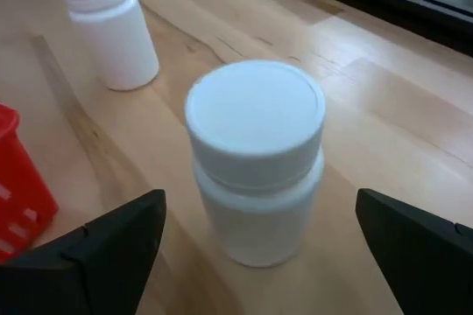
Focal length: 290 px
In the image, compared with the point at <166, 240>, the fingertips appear higher.
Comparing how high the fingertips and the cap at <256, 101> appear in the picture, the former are lower.
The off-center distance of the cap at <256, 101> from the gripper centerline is 7mm to the left.
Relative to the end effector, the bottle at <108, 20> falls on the left.
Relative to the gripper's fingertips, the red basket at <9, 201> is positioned 97mm to the left, 3mm up and 4mm back.
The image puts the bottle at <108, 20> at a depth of 155mm.
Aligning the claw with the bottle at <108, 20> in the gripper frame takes 84mm to the left and 71mm up.
